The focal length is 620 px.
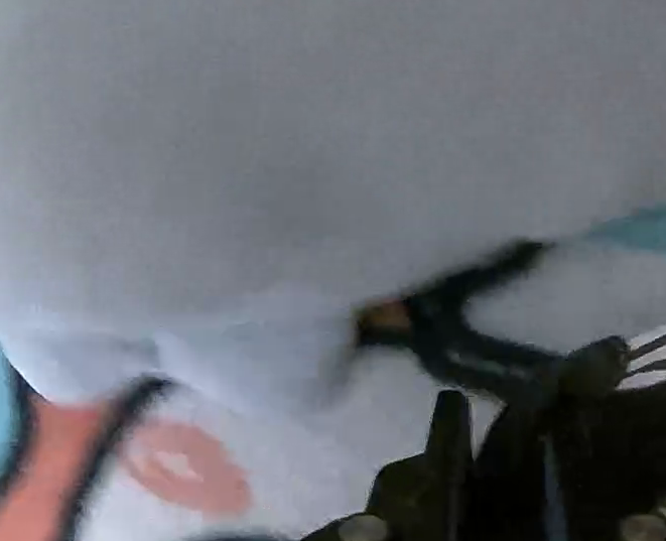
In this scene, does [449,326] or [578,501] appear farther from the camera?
[449,326]

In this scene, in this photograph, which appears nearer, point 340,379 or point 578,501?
point 578,501

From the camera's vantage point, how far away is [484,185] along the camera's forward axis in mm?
122

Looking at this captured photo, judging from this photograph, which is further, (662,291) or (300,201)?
(662,291)

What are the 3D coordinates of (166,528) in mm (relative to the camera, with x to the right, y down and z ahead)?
(-47, 66, 152)

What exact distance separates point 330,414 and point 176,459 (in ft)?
0.143

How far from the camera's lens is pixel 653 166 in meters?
0.136

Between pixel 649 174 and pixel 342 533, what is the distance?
0.112 meters

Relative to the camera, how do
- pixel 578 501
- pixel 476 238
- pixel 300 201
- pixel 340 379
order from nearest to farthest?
pixel 578 501, pixel 300 201, pixel 476 238, pixel 340 379

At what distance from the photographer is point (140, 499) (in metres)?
0.154

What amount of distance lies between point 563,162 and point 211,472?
0.115 metres

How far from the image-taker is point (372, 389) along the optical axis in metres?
0.161

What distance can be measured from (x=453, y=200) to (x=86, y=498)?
0.124 meters

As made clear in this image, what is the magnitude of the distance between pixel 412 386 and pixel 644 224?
0.274 ft

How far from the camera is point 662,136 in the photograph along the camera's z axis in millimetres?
127

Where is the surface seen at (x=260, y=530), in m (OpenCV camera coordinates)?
(-0.022, 0.066, 0.151)

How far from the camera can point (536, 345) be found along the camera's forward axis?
6.26 inches

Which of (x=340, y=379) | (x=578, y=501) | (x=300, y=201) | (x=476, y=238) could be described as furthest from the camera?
(x=340, y=379)

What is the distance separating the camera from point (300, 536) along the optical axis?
0.492 feet

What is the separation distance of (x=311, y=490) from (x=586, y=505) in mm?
85

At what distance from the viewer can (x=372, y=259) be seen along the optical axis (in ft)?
0.422

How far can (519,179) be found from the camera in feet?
0.405

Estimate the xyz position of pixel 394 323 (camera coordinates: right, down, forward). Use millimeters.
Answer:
(16, 14, 162)
